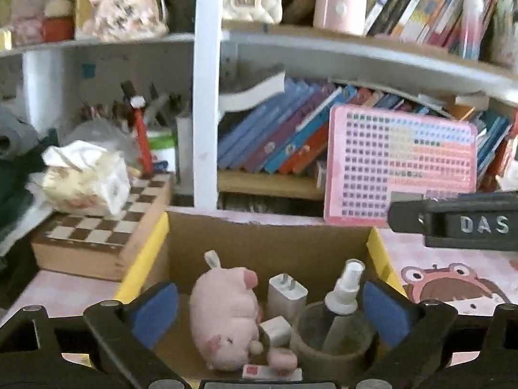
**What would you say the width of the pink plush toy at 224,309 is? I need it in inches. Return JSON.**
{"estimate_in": 2.8}

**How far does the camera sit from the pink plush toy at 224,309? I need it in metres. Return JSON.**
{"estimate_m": 0.329}

